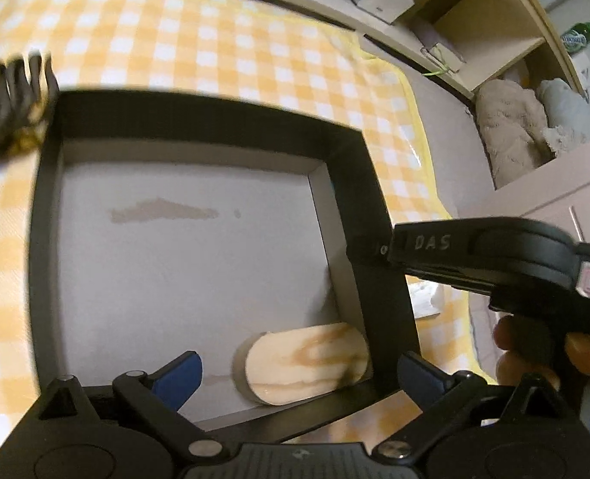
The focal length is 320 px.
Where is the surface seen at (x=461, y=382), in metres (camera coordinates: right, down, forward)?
(0.053, 0.044, 0.085)

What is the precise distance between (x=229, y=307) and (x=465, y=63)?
0.745 m

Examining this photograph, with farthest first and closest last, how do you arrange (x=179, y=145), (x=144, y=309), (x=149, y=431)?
(x=179, y=145) → (x=144, y=309) → (x=149, y=431)

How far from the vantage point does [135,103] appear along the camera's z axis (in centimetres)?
14.4

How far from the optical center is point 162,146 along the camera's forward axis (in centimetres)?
18.4

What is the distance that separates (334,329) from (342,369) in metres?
0.027

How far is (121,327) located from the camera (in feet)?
0.504

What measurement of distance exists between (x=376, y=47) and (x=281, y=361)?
1.721 ft

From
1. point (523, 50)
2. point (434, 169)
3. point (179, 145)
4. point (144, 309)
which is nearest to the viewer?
point (144, 309)

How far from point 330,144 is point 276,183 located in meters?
0.050

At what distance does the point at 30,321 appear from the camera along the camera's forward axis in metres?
0.086

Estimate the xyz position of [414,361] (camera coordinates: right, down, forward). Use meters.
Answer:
(0.048, 0.048, 0.116)

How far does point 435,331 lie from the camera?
0.894ft

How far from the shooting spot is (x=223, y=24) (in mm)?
267

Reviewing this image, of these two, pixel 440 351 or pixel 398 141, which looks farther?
pixel 398 141

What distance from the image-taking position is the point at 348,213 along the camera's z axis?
0.738 feet

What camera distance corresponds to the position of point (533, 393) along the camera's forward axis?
6.7 cm

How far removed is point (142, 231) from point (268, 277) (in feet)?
0.285

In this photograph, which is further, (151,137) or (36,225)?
(151,137)

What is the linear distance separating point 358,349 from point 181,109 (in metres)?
0.186

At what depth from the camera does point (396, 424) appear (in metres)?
0.202

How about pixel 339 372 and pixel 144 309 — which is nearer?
pixel 144 309

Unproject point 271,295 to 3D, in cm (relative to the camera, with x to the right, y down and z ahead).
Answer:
(-1.5, 3.7, 21.0)
